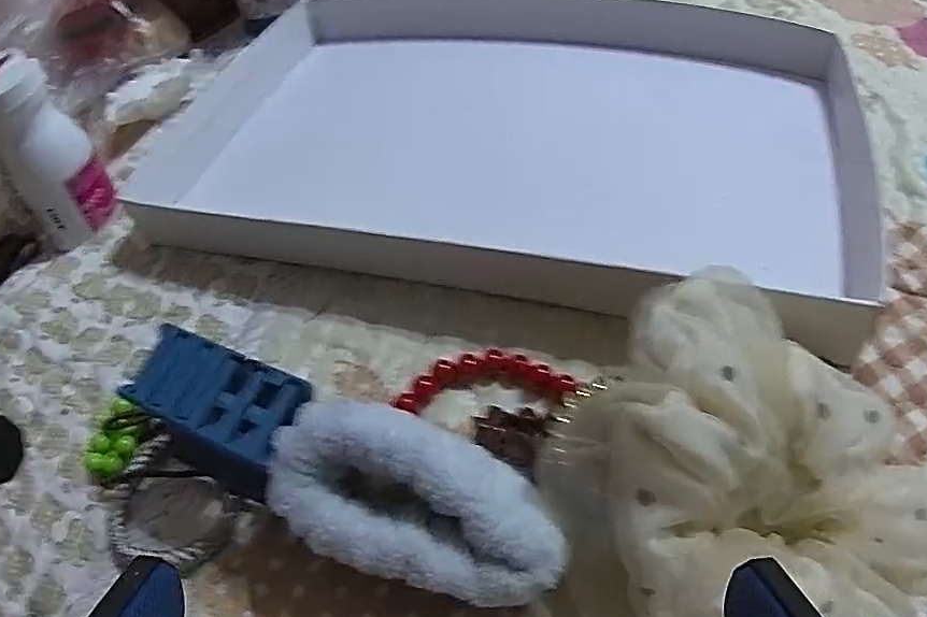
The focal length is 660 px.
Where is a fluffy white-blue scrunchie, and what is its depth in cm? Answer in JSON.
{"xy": [476, 540], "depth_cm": 16.7}
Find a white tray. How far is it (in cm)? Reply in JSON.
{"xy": [584, 152], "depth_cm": 29.5}
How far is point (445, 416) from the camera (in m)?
0.232
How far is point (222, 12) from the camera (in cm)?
47.0
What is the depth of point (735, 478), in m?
0.154
